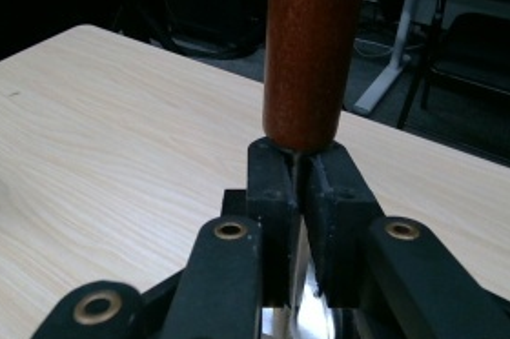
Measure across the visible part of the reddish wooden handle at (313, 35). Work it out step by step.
Real size ~ 1.7 cm
Endpoints: (268, 31), (351, 40)
Size in the image = sqrt((351 - 268)**2 + (40 - 31)**2) = 83 px
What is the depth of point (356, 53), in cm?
184.8
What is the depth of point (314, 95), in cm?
8.5
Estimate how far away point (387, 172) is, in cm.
46.4
